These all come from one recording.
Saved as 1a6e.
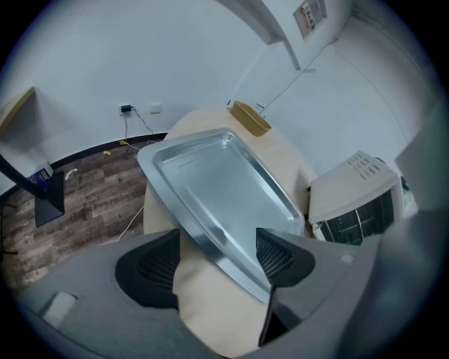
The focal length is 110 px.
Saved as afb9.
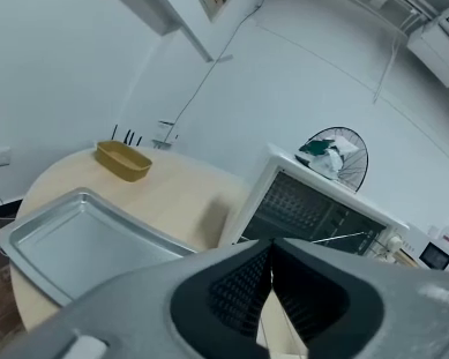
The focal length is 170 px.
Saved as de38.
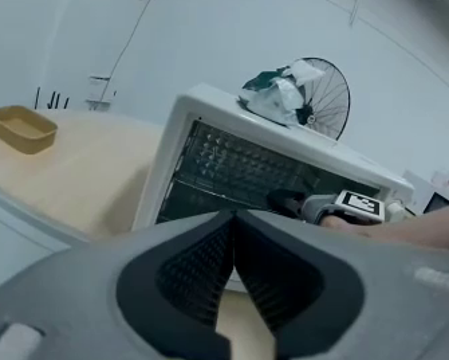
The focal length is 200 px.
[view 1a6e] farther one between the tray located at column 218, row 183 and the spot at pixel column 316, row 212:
the spot at pixel column 316, row 212
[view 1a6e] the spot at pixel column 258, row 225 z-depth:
174 millimetres
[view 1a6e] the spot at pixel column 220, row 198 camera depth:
165 millimetres
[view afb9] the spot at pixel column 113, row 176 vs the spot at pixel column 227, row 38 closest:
the spot at pixel column 113, row 176
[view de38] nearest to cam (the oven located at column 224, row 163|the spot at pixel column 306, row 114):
the oven located at column 224, row 163
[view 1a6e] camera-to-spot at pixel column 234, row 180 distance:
199 millimetres
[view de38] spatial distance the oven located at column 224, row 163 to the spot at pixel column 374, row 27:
2084 millimetres
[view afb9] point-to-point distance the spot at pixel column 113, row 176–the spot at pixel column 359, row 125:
2099 millimetres
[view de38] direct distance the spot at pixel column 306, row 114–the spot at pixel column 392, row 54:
1322 millimetres
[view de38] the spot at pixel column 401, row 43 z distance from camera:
1300 millimetres
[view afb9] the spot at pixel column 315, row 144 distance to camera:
427 millimetres
